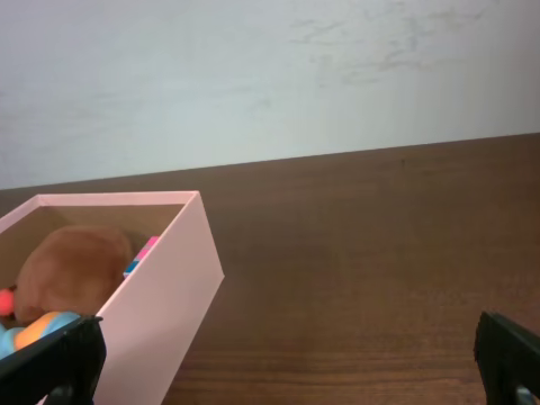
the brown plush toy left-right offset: Left: 18.2 cm
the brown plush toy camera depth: 31.3 cm
